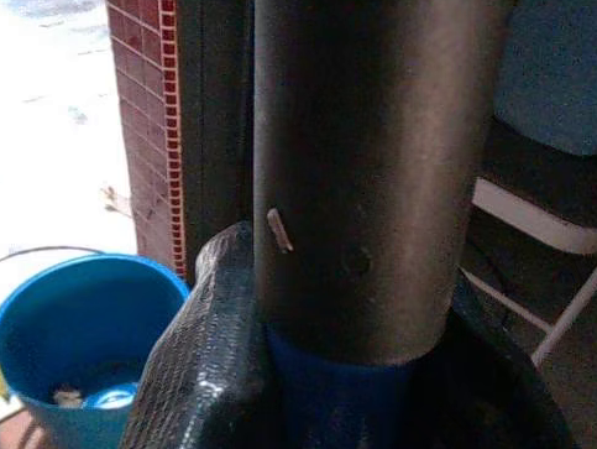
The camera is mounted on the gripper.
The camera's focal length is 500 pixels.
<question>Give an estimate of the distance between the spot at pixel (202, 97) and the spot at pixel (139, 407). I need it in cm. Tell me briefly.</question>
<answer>Roughly 77.2 centimetres in a straight line.</answer>
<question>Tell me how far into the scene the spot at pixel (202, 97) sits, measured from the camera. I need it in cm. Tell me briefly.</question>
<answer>78.4 centimetres.</answer>
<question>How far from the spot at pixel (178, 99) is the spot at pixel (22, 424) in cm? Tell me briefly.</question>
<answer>Around 61.8 centimetres, point to point.</answer>
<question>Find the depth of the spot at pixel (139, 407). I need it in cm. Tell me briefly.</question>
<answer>Somewhere near 5.8 centimetres.</answer>
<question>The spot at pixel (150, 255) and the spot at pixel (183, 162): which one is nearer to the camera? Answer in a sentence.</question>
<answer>The nearer one is the spot at pixel (183, 162).</answer>
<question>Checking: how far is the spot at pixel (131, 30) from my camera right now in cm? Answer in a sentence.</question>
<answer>Its depth is about 74.1 centimetres.</answer>
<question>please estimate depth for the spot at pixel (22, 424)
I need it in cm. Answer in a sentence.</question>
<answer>The camera is 85.1 centimetres from the spot at pixel (22, 424).</answer>
